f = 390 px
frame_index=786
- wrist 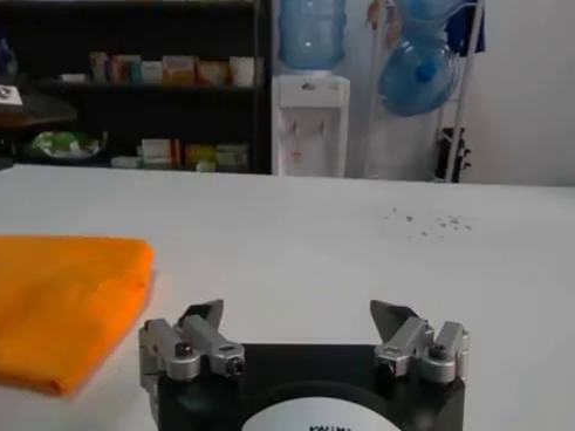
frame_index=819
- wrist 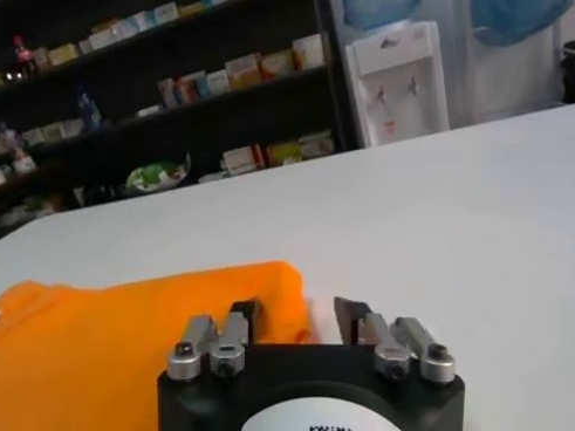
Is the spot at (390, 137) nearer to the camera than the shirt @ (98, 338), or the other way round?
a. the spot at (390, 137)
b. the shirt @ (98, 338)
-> b. the shirt @ (98, 338)
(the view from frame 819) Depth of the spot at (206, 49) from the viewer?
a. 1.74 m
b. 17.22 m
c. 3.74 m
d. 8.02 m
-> a. 1.74 m
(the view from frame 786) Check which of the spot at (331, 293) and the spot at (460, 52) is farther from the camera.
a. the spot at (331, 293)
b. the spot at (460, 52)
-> b. the spot at (460, 52)
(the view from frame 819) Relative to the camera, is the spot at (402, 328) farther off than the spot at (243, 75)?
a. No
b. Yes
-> a. No
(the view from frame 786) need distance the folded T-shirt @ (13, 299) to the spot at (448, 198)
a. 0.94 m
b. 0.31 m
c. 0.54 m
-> c. 0.54 m
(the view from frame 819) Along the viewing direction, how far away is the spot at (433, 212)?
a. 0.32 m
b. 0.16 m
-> a. 0.32 m
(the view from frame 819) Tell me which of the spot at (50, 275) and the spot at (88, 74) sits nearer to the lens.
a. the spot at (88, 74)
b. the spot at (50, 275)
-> b. the spot at (50, 275)
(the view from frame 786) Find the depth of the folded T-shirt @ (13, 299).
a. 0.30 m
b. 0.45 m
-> a. 0.30 m
